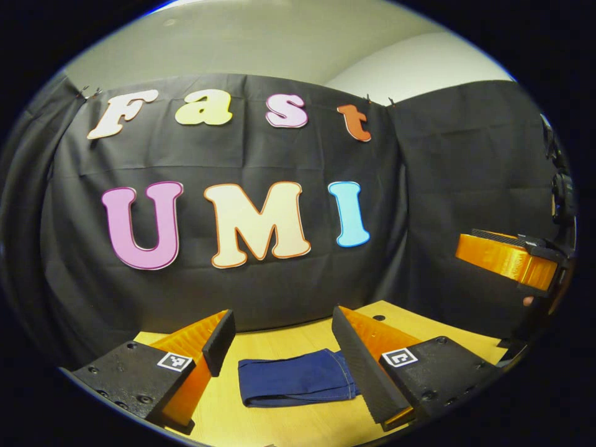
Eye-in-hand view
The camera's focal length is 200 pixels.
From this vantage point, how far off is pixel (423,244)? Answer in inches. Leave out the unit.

32.1

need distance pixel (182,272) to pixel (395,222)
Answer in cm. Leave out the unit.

91.5

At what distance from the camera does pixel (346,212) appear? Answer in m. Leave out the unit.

0.759

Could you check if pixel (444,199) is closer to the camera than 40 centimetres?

No

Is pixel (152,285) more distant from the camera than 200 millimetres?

Yes

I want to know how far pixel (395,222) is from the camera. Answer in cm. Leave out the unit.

87.5

